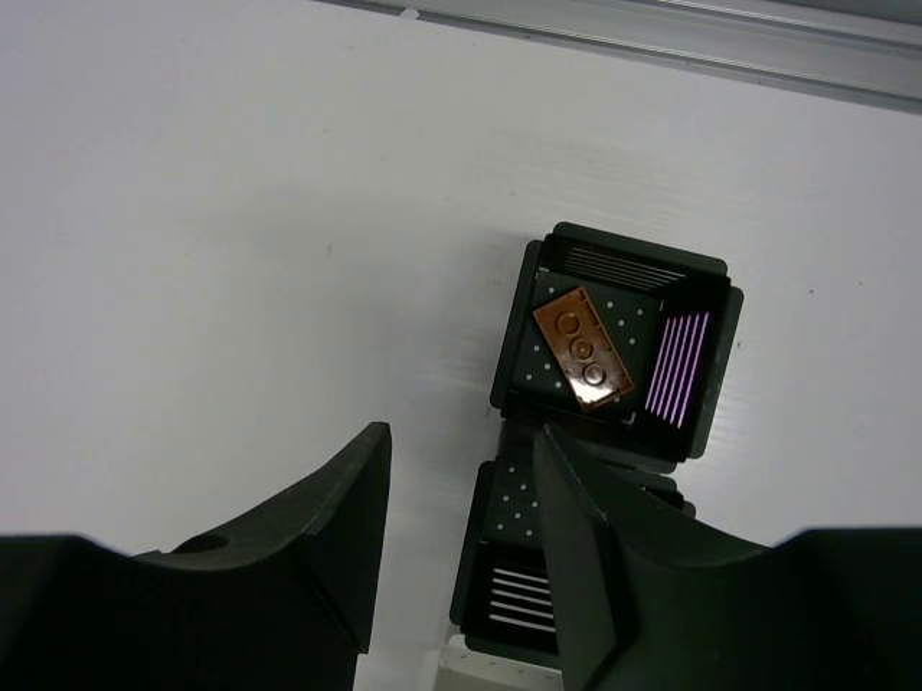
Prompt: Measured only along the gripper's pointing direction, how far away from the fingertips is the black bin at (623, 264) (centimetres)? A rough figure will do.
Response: ~11cm.

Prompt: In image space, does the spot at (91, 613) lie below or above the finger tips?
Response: Below.

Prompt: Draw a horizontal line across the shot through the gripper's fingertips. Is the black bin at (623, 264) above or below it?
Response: Above.

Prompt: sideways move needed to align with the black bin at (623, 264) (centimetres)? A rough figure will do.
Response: Right by 7cm.

